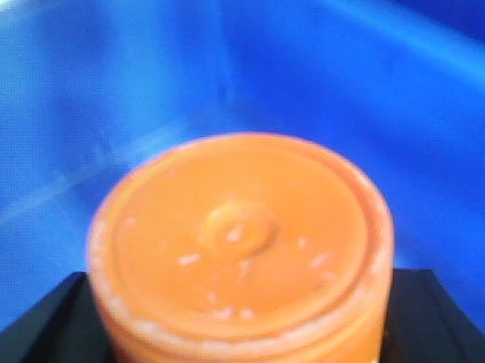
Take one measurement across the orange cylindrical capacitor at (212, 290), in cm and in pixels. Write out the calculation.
Actual size: about 4.2 cm
Opposite edges: (92, 290), (389, 290)
Size in pixels = 389 - 92 = 297 px
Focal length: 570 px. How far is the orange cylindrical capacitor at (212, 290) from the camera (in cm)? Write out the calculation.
Depth = focal length * actual size / size in pixels = 570 * 4.2 / 297 = 8.1 cm
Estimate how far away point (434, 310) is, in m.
0.088
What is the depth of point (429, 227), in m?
0.359
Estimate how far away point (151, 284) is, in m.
0.079
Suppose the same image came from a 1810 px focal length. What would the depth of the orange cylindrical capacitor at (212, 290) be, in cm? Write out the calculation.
Depth = focal length * actual size / size in pixels = 1810 * 4.2 / 297 = 25.6 cm
